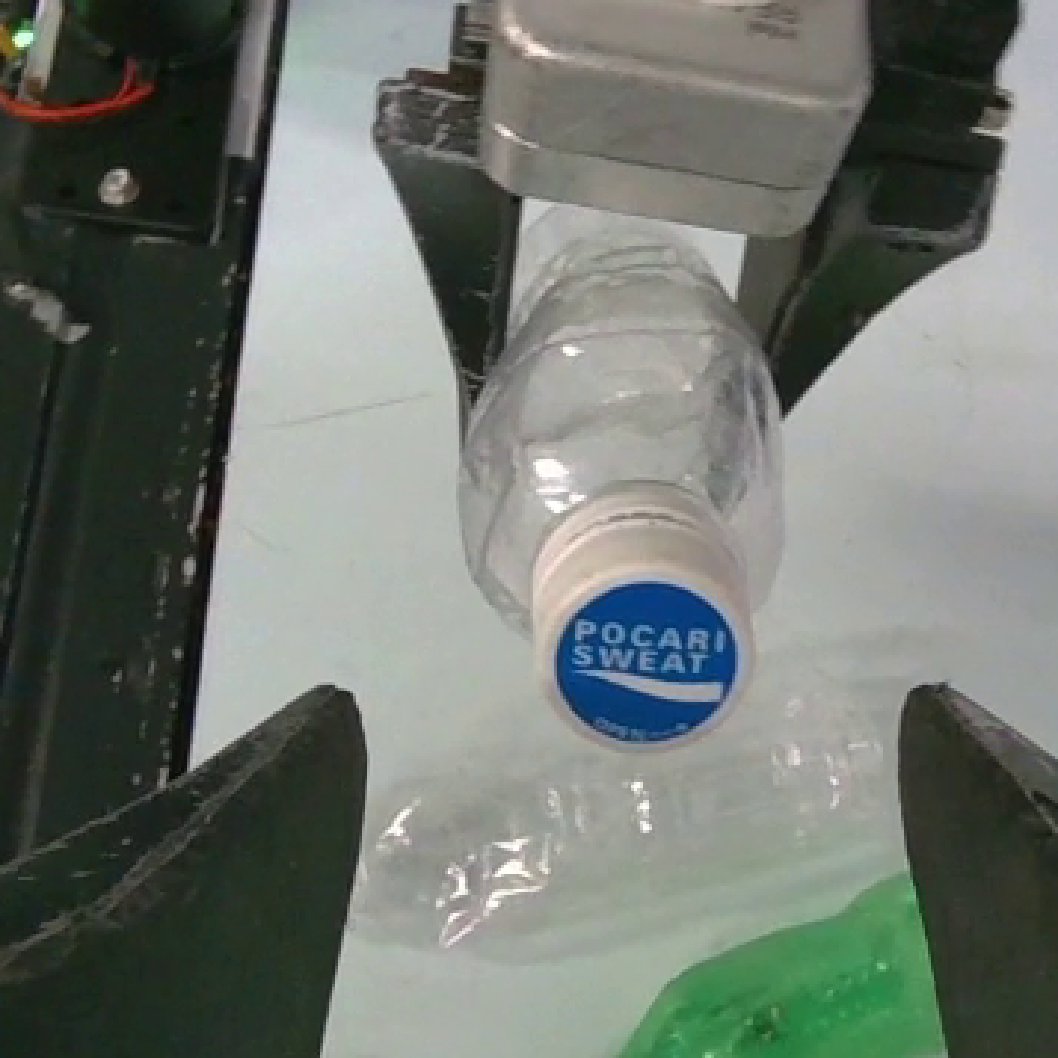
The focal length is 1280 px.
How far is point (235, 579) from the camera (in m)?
0.465
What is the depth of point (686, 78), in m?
0.136
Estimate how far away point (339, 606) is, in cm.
47.2
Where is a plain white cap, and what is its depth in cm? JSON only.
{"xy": [644, 531], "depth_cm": 17.0}
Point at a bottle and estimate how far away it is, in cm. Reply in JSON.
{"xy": [792, 1015], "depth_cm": 42.0}
